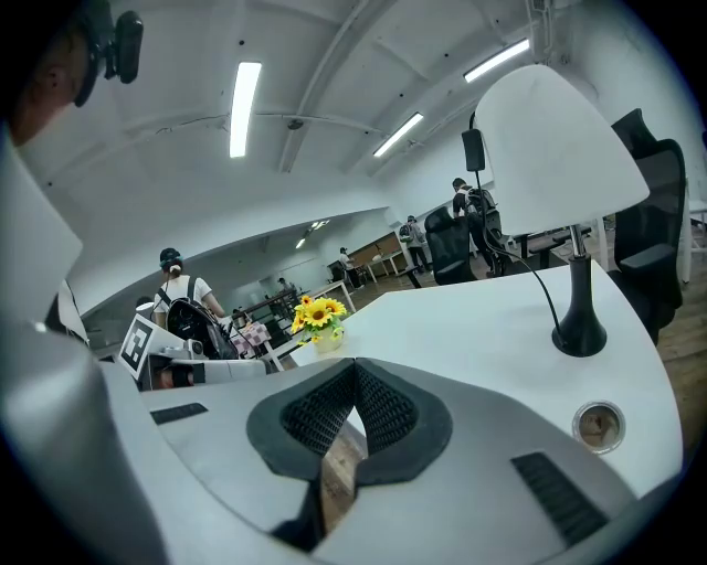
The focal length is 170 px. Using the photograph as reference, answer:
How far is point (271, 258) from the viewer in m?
5.196

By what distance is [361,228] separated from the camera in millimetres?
5362

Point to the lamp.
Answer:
(558, 166)

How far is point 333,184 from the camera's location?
12.600ft

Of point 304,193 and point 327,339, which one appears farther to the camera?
point 304,193

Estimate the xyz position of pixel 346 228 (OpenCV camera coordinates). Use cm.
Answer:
(-31.2, -156.1, 543.7)

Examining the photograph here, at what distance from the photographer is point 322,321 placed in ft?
1.583

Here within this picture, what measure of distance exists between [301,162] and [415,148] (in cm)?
283.5

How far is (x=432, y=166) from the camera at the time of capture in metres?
3.416

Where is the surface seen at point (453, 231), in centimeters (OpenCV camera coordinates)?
(79.9, -36.6, 123.3)

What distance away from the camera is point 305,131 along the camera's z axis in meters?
2.258

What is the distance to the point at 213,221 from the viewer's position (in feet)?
8.128

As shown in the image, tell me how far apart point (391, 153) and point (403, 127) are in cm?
135.6

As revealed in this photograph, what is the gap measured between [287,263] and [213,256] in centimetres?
245.8

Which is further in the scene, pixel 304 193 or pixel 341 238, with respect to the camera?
pixel 341 238

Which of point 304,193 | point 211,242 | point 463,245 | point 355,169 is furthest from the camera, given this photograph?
point 355,169

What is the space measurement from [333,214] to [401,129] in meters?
2.299

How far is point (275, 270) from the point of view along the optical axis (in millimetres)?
5207
